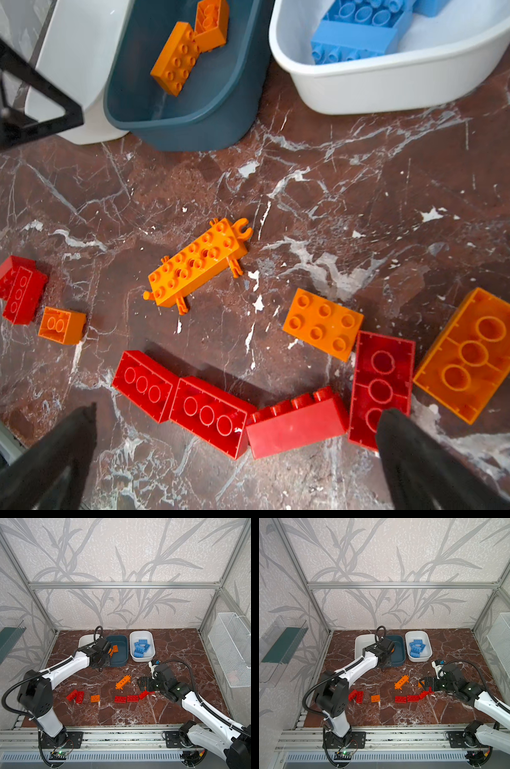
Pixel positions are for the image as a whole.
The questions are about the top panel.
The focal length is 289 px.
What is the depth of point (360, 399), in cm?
18.4
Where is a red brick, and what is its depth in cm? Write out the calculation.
Pixel: (298, 426)
Edges: (249, 436), (344, 408)
Apparent size = √((344 − 249)² + (436 − 408)²) = 99 px
Actual size ≈ 6.6 cm
Distance = focal length × actual size / apparent size = 289 × 6.6 / 99 = 19.3 cm
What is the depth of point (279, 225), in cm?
25.5
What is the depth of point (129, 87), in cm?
32.0
